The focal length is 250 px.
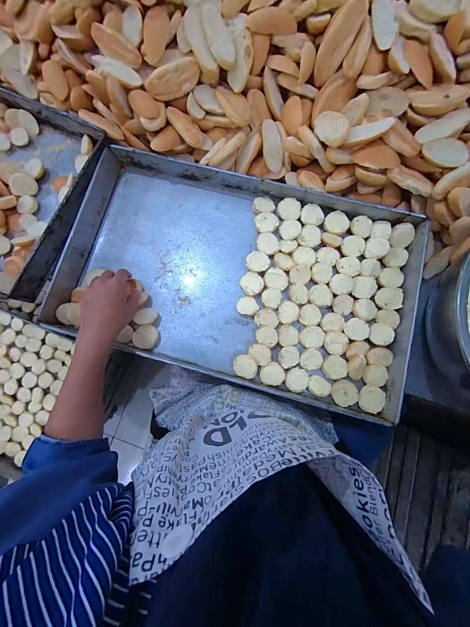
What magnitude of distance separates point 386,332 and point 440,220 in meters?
0.224

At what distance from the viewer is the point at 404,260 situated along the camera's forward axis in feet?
1.478

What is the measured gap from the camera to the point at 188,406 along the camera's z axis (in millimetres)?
424

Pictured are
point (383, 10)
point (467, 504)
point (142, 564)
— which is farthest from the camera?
point (467, 504)

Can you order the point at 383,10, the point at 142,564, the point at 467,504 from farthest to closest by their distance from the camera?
the point at 467,504 → the point at 383,10 → the point at 142,564

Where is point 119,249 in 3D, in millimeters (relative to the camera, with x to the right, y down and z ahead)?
(-231, -128, 495)

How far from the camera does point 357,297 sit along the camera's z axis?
0.452m

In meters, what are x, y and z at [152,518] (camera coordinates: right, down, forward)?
(-0.057, 0.142, 0.170)

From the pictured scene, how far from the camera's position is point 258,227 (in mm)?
482

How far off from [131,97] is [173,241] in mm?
245

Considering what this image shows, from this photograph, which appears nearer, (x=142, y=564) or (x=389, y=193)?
(x=142, y=564)

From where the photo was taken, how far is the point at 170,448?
23.1 cm

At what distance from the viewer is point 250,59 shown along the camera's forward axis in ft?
1.353

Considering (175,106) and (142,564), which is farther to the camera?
(175,106)

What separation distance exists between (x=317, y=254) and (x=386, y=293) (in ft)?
0.457

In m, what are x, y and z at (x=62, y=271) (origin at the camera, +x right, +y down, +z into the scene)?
(-0.313, -0.077, 0.448)

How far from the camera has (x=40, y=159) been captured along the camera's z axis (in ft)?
1.695

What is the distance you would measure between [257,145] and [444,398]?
1.812 ft

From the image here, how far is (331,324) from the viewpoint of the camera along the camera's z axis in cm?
44.9

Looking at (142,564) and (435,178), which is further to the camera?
(435,178)

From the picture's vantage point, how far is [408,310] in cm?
41.8

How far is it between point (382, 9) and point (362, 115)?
0.427 ft

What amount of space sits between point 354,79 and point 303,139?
0.401ft
